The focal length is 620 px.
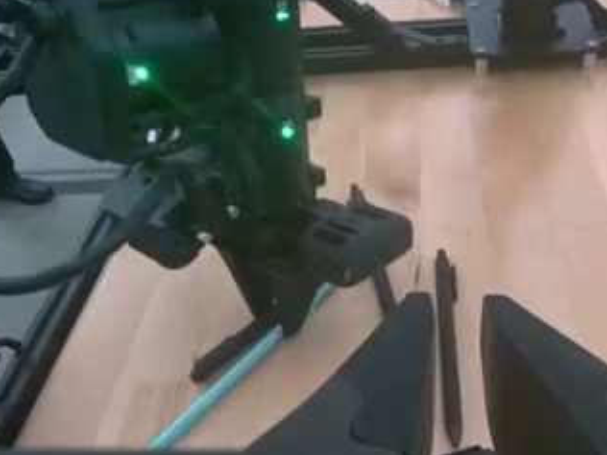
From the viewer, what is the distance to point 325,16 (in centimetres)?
72.3

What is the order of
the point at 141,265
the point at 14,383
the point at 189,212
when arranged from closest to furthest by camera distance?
the point at 189,212, the point at 14,383, the point at 141,265

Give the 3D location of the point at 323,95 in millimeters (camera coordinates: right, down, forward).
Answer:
(22, -132, 627)

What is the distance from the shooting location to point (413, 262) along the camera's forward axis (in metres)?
0.433

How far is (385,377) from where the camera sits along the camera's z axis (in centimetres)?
7.2

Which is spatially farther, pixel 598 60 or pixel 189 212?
pixel 598 60

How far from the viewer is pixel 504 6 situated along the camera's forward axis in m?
0.594

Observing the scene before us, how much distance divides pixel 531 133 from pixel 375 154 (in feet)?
0.451

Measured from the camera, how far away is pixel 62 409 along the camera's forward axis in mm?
398

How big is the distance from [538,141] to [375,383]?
0.488 m

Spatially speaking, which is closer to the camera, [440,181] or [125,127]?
[125,127]

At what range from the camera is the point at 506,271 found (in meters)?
0.409

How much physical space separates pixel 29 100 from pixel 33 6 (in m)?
0.046

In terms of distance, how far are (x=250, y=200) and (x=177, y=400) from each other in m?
0.135

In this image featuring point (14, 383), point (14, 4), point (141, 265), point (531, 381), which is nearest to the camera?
point (531, 381)

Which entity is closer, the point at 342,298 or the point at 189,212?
the point at 189,212

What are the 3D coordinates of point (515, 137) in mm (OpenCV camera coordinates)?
(184, -79, 520)

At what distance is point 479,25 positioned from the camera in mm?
622

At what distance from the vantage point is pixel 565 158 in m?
0.488

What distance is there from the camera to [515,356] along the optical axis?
3.20 inches

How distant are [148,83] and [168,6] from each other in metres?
0.036

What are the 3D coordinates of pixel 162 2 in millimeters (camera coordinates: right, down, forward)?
(-58, -95, 276)

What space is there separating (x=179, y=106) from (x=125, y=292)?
0.705ft
